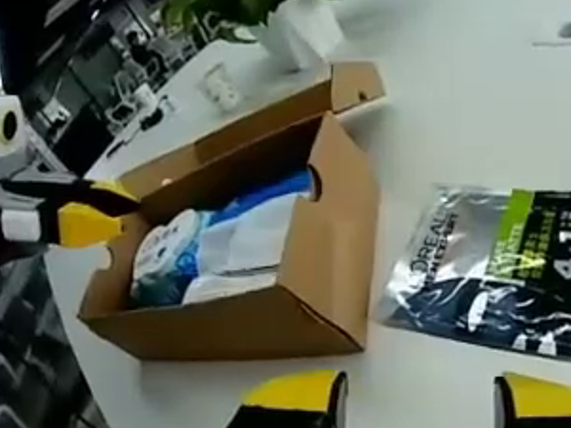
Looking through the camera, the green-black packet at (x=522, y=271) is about 207 mm away.
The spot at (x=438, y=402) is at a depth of 195 mm.
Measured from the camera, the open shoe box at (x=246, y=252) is 279 mm away.
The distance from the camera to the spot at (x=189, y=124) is 896 mm.
